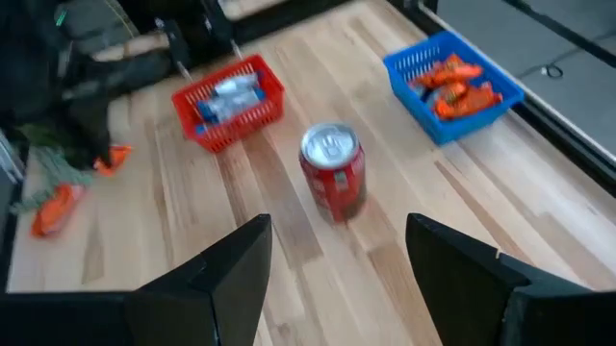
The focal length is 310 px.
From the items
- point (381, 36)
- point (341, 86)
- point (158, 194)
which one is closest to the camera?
point (158, 194)

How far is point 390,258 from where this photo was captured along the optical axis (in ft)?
1.161

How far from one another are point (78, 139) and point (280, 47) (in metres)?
0.397

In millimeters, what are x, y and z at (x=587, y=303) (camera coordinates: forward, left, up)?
(44, -39, -18)

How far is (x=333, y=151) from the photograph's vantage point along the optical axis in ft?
0.967

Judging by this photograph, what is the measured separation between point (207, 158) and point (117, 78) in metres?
0.207

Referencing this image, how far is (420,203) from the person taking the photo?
1.256 ft

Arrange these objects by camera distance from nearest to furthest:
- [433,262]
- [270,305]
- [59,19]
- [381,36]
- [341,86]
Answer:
1. [433,262]
2. [59,19]
3. [270,305]
4. [341,86]
5. [381,36]

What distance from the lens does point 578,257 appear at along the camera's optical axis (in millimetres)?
322

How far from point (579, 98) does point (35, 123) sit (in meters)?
1.905

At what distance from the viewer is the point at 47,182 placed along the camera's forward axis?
1.649 ft

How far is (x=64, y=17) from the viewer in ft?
0.897

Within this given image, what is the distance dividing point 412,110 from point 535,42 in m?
1.733

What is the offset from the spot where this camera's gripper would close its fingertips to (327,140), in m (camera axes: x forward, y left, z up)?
(0.193, -0.002, 0.050)

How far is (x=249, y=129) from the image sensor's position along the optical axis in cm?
47.5

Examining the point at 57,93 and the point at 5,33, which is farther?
the point at 57,93

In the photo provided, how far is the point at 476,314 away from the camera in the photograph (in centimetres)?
6.8

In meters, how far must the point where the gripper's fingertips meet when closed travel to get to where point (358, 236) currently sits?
0.273

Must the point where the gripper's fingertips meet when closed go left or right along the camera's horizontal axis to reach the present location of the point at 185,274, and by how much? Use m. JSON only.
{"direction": "left", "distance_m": 0.037}

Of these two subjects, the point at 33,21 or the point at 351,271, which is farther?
the point at 351,271

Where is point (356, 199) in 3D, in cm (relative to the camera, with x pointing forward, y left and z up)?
(34.0, -4.6, -2.9)

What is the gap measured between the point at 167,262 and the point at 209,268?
38.0 centimetres

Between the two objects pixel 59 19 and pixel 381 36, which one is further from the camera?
pixel 381 36

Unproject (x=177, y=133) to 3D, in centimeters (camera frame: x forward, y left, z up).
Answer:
(51.9, 22.8, 6.7)

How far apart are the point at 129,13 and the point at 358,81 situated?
0.814m

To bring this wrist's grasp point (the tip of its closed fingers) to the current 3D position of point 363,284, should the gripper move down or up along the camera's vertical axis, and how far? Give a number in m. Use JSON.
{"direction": "down", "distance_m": 0.105}

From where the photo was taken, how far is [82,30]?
257.5cm
